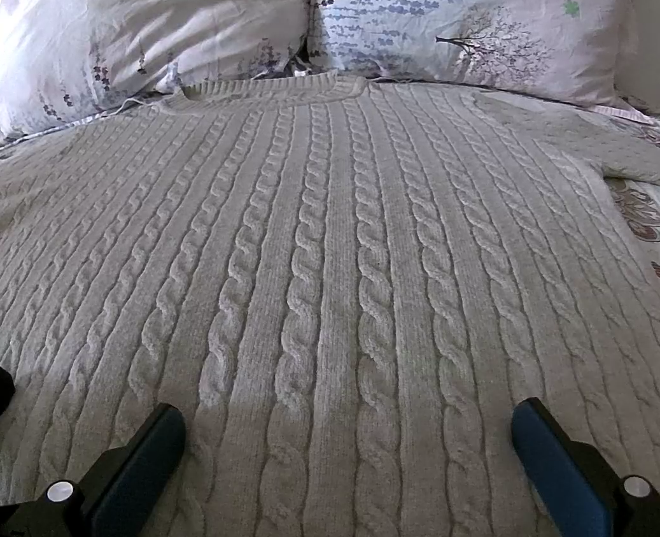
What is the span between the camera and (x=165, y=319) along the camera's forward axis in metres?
0.139

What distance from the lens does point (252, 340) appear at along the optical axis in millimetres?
132

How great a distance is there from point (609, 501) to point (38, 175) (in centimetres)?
41.2

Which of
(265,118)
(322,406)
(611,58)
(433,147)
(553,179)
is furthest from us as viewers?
(611,58)

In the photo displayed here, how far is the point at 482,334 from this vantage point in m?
0.130

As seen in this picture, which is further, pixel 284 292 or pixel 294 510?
pixel 284 292

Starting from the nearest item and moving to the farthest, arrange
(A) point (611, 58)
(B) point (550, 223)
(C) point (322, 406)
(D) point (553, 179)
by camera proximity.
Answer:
1. (C) point (322, 406)
2. (B) point (550, 223)
3. (D) point (553, 179)
4. (A) point (611, 58)

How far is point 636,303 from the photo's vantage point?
0.136 m

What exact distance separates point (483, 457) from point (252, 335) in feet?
0.279

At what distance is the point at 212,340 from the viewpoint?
13.2 centimetres

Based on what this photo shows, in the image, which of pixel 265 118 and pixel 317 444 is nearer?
pixel 317 444

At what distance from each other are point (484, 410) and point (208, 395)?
0.283 feet

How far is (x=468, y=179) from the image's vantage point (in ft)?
0.717

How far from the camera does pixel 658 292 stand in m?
0.140

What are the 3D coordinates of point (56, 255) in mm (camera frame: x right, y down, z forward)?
(-153, -10, 181)

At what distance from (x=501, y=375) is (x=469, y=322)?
2.5cm

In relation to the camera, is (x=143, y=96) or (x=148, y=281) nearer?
(x=148, y=281)

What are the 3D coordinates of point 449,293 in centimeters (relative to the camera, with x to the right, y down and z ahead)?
(4.6, 0.9, 14.6)

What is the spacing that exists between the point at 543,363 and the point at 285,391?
0.088 meters

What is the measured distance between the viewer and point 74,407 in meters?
0.108

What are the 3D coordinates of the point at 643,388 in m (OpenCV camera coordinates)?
(0.115, 0.042, 0.105)

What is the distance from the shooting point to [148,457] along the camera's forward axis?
8.2cm

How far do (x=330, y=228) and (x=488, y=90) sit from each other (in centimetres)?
38.0
